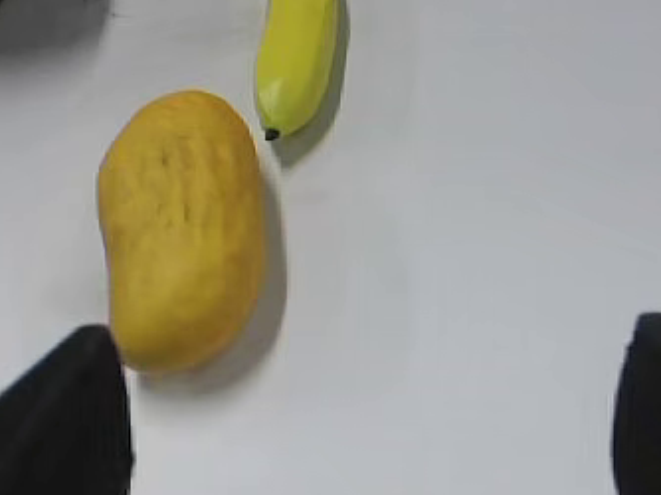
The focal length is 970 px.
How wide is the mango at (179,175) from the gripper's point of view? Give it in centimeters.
Around 5.7 cm, I'd say.
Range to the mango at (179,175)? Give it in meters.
The camera is 0.349 m from the mango at (179,175).
